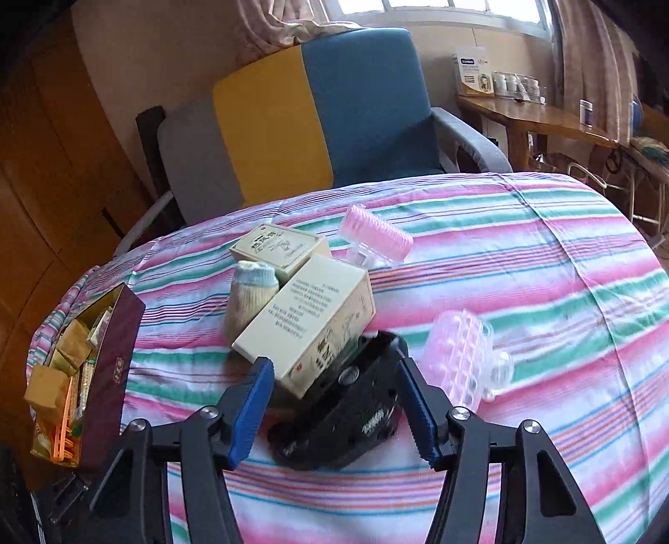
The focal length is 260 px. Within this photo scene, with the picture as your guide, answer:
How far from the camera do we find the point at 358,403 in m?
0.13

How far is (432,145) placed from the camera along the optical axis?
28.93 inches

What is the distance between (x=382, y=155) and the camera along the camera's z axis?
2.564 feet

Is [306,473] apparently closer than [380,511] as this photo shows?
No

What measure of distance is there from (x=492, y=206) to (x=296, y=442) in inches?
12.31

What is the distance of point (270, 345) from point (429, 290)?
0.14 m

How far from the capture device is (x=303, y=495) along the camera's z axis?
0.11 m

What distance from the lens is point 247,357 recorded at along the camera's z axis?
0.15 m

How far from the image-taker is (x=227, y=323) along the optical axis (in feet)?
0.63

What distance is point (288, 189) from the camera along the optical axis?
905mm

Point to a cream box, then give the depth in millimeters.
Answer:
(309, 318), 158 millimeters

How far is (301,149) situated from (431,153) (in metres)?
0.43

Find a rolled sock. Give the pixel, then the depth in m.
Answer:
(250,293), 0.176 m

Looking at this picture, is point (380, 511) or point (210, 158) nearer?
point (380, 511)

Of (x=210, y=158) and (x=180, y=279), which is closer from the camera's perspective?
(x=180, y=279)

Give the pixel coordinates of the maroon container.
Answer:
(112,360)

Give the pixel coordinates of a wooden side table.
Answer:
[536,116]

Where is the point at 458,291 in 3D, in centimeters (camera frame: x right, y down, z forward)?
(10.4, 1.5, 19.9)

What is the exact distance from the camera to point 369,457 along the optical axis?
126mm

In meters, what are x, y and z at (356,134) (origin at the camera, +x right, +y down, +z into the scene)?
(0.071, -0.451, 0.756)

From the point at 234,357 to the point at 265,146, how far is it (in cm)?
82.1
